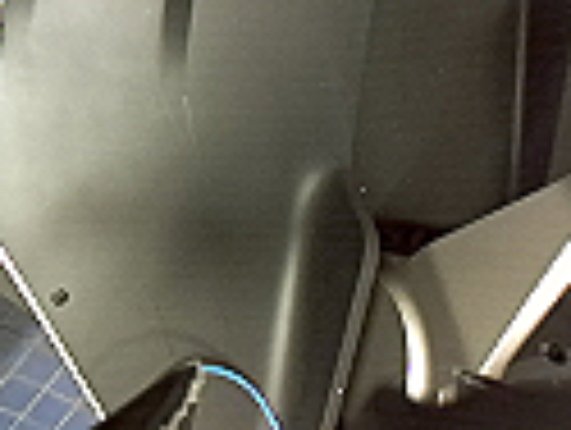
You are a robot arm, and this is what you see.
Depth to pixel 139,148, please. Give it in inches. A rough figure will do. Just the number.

9

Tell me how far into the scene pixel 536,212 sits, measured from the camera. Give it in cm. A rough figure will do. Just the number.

20

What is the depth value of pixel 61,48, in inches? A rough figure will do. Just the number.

8

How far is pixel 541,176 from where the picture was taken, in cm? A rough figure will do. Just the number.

38

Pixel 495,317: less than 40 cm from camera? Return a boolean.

true

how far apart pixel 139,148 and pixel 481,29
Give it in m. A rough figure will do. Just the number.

0.32

